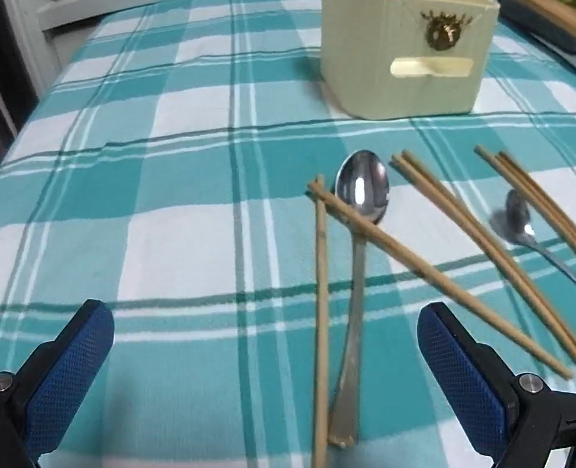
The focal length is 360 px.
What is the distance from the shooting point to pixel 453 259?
0.744 ft

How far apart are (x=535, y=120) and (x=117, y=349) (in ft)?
1.516

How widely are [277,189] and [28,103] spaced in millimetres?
731

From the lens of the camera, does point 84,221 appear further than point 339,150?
No

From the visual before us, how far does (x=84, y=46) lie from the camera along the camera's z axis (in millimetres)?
491

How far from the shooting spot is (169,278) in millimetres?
220

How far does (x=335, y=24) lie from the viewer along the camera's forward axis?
30.2cm

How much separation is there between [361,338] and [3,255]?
26.7cm

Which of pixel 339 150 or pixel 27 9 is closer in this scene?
pixel 339 150

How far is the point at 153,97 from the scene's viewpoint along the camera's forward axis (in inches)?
14.11

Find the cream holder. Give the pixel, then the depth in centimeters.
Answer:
(409, 45), 26.9 centimeters

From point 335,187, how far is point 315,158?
1.86 inches

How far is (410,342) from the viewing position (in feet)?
0.634

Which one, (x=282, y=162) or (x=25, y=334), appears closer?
(x=25, y=334)

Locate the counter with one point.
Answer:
[171,187]

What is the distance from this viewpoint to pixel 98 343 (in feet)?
0.314

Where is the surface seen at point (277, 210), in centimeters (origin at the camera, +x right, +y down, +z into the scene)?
(-0.7, -1.7, 25.6)

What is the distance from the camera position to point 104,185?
27.3 centimetres

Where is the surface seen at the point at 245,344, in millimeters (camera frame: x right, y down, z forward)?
(-23, 61, 194)

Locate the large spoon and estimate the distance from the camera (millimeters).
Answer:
[359,234], 241 millimeters
